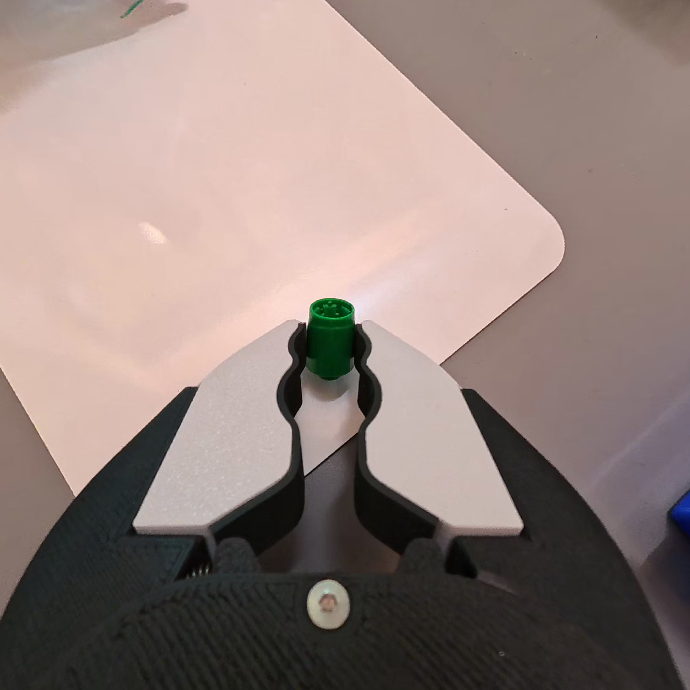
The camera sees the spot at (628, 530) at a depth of 14 centimetres.
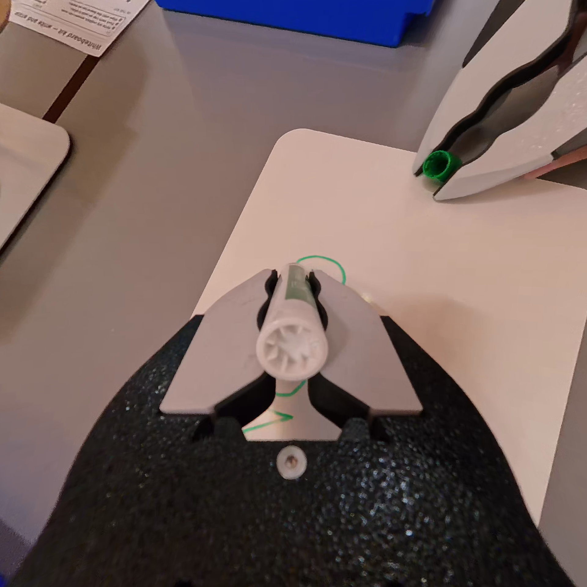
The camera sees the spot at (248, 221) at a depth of 19 centimetres.
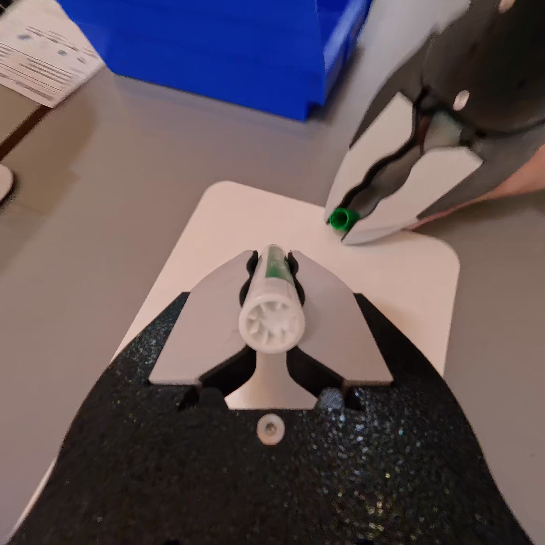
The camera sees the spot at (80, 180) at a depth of 24 centimetres.
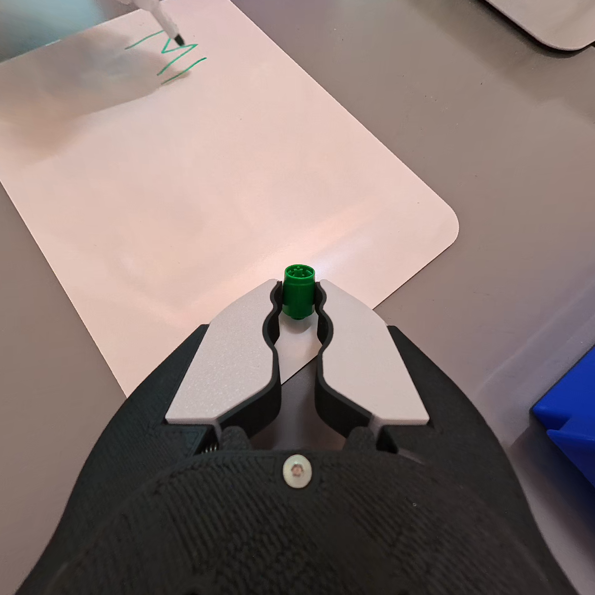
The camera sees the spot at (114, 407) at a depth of 13 centimetres.
